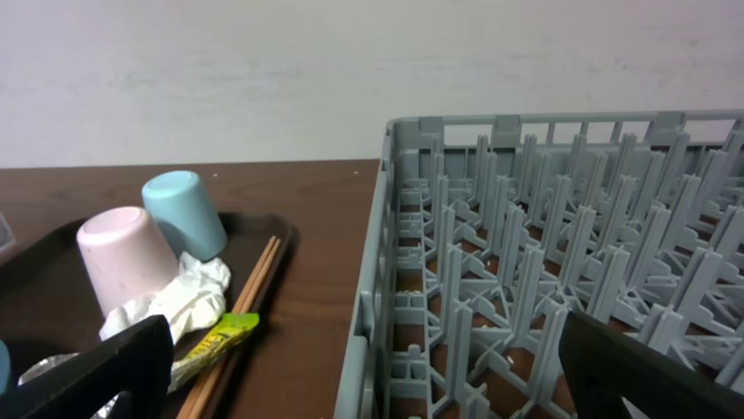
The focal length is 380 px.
How far do I shift left or right to line up with the light-blue cup at column 179, row 205?
Answer:
left: 188mm
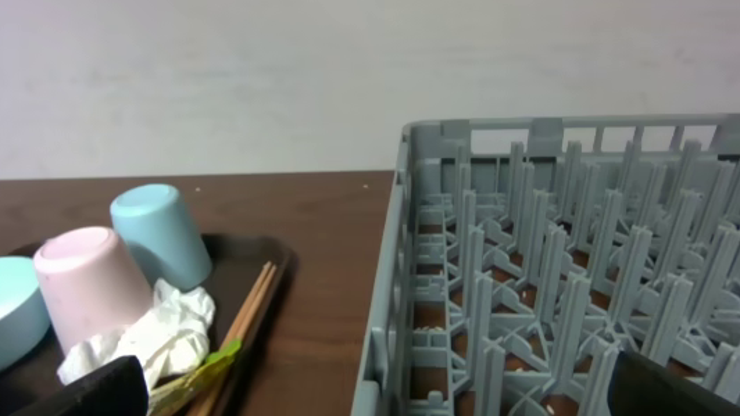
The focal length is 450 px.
How far do I shift left or right to line up with the pale pink cup at column 93, row 283?
Answer:
left: 198mm
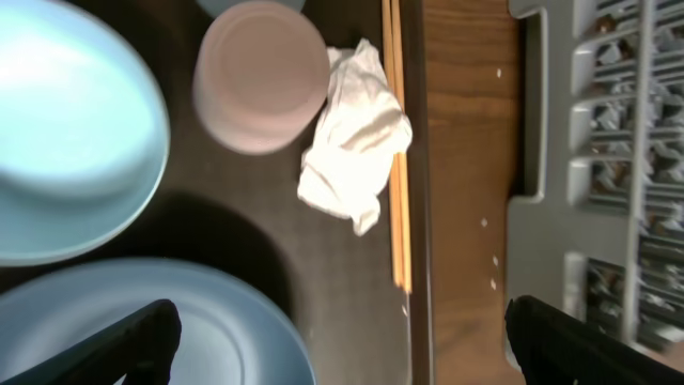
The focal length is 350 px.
How far do I shift left or right to line up with the light-blue cup at column 83, row 118?
Answer:
left: 150mm
